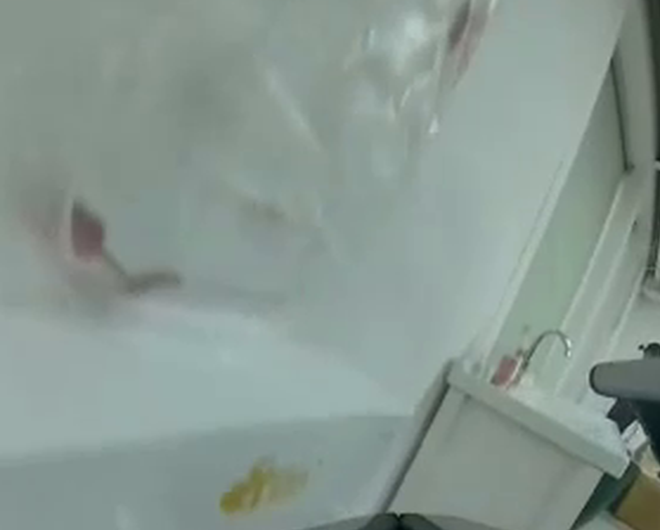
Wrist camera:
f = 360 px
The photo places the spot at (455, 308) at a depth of 84 centimetres.
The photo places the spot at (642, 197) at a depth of 210 centimetres.
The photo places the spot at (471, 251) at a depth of 82 centimetres.
